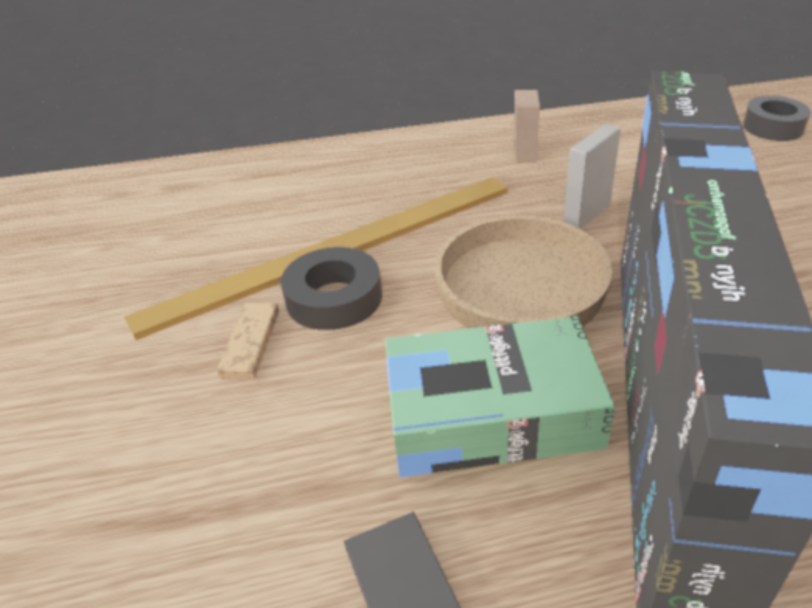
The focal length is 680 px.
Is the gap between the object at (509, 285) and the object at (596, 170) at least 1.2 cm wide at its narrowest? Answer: Yes.
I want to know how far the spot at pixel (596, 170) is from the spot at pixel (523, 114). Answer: About 10.2 cm.
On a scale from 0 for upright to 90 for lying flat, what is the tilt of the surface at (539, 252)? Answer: About 90°.
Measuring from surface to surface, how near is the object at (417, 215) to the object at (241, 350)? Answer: About 1.5 cm.
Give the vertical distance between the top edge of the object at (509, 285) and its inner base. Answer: About 1.6 cm.
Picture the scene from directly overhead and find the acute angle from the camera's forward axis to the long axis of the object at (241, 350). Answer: About 9°.
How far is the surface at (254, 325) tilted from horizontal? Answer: About 0°.
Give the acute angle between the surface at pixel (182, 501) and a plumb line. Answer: About 90°.
